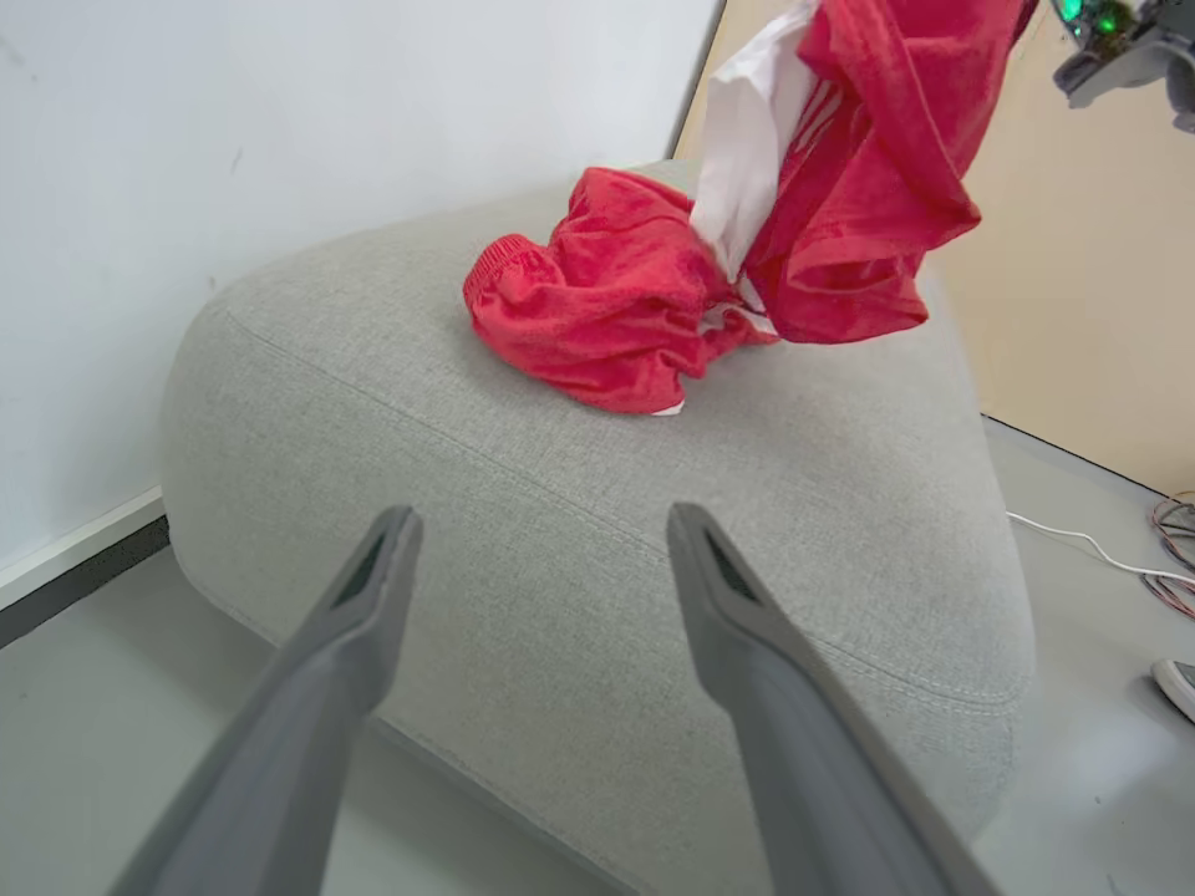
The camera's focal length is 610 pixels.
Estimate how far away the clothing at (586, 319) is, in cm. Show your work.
Actual size ≈ 11.6 cm
Opposite edges: (517, 368), (701, 241)
Apparent size = √((701 - 517)² + (368 - 241)²) = 224 px
Depth = focal length · actual size / apparent size = 610 · 11.6 / 224 = 31.6 cm
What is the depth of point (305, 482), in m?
0.348
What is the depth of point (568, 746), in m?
0.334
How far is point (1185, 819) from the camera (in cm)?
64.4
